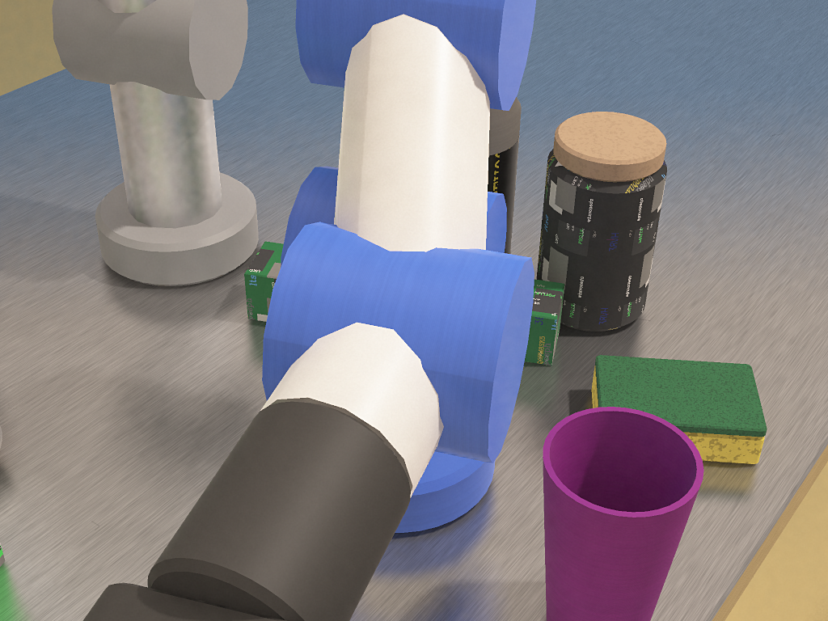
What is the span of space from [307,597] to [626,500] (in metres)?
0.23

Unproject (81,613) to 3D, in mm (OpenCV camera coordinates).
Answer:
(-165, 150, 572)

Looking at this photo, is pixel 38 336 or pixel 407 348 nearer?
pixel 407 348

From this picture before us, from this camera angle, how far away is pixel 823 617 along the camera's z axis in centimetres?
141.6

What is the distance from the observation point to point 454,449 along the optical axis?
1.511 feet

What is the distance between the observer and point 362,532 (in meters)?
0.39

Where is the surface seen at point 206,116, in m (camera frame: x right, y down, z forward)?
(-0.138, -0.129, 0.770)

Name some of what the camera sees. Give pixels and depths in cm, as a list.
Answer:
- sponge [689, 401]: 66.7 cm

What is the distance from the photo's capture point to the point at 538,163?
952 millimetres

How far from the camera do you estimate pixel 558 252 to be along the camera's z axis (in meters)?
0.74

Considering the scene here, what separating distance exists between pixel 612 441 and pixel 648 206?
0.708 feet

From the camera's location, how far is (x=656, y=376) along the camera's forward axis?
0.69 m

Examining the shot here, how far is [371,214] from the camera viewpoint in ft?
1.55

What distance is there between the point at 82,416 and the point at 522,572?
11.02 inches

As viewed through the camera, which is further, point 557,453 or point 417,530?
point 417,530

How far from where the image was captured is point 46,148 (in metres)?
0.96

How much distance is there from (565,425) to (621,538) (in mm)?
61

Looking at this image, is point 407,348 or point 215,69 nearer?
point 407,348
